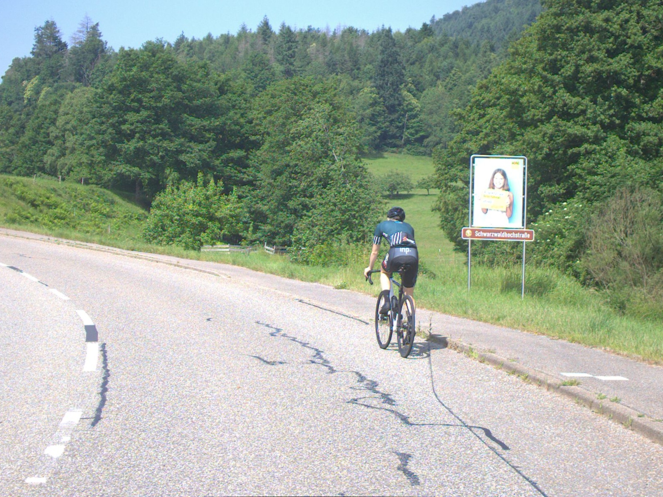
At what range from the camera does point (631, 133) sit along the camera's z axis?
75.1m

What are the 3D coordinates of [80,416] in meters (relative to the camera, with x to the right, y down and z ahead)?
(-1.98, 1.32, 11.17)

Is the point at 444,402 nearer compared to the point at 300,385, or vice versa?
the point at 444,402

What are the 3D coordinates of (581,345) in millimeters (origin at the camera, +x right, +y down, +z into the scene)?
(2965, 1143, 16877)

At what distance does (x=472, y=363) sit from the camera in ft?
50.5

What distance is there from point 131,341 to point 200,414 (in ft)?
21.6

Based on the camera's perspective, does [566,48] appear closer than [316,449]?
No

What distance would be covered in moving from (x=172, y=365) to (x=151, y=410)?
344 cm

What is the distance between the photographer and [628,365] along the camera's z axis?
14.6 metres

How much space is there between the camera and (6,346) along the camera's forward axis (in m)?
17.3

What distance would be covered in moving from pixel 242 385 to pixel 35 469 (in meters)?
4.61

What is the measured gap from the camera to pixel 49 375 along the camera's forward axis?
14.2 m

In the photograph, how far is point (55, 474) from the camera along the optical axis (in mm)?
8704

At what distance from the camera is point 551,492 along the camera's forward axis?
26.8 feet

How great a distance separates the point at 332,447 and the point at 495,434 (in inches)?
52.9

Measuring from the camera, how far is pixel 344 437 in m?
10.2

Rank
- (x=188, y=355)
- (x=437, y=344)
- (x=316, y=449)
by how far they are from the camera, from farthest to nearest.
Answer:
(x=437, y=344) → (x=188, y=355) → (x=316, y=449)

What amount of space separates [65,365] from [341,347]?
356 cm

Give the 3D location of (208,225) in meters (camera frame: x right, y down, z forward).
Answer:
(-6.39, -1.16, 73.74)

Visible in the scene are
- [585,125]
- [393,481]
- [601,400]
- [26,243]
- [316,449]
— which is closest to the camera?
[393,481]

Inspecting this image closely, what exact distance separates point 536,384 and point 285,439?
3882 millimetres

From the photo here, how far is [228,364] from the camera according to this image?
15.1 meters

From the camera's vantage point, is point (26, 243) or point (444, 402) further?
point (26, 243)
